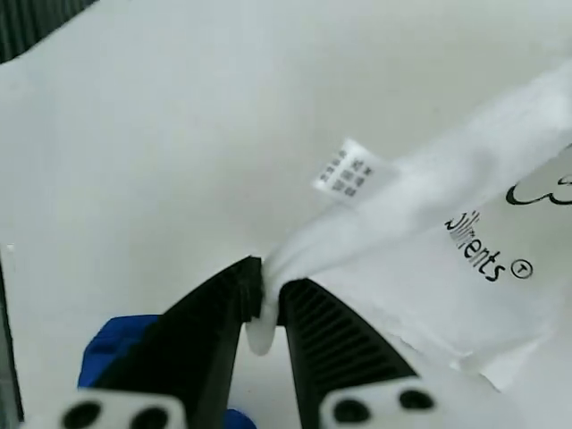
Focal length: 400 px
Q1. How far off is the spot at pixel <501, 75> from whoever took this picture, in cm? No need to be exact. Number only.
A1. 28

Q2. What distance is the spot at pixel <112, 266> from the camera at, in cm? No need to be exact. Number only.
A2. 41

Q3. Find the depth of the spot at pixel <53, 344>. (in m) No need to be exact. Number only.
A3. 0.43

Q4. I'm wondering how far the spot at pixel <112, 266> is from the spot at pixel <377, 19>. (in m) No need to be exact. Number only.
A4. 0.33

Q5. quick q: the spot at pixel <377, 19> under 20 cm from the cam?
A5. no

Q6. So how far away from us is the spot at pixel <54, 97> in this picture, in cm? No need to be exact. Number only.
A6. 45

